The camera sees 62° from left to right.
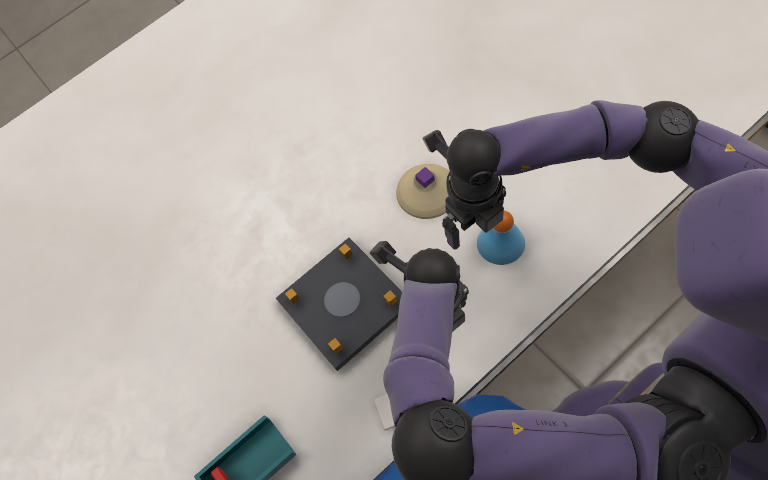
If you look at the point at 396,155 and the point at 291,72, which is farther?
the point at 291,72

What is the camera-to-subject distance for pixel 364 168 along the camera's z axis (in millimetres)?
1163

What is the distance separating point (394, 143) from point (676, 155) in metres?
0.56

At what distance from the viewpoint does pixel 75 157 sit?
126.6 centimetres

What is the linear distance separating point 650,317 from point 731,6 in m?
0.86

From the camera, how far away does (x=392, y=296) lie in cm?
100.6

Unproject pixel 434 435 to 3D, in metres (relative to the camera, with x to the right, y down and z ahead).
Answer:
(0.044, 0.169, 0.554)

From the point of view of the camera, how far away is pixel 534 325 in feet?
3.27

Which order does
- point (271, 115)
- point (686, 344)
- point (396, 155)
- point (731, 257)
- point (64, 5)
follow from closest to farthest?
point (731, 257) < point (686, 344) < point (396, 155) < point (271, 115) < point (64, 5)

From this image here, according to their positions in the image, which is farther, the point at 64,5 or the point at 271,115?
the point at 64,5

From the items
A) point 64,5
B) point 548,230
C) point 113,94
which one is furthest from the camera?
point 64,5

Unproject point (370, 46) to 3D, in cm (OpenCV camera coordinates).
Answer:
(-2.7, -38.9, 128.6)

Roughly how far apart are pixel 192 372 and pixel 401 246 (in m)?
0.40

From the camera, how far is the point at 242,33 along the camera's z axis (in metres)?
1.35

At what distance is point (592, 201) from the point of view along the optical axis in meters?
1.07

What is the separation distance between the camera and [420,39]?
127.7 centimetres

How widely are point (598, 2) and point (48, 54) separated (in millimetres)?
2168

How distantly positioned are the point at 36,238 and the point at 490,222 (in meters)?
0.87

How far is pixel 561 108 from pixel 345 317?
0.55m

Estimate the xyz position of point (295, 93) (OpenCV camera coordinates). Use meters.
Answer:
(-0.174, -0.289, 1.260)

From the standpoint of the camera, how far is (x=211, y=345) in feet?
3.46

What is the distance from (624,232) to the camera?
1042 mm
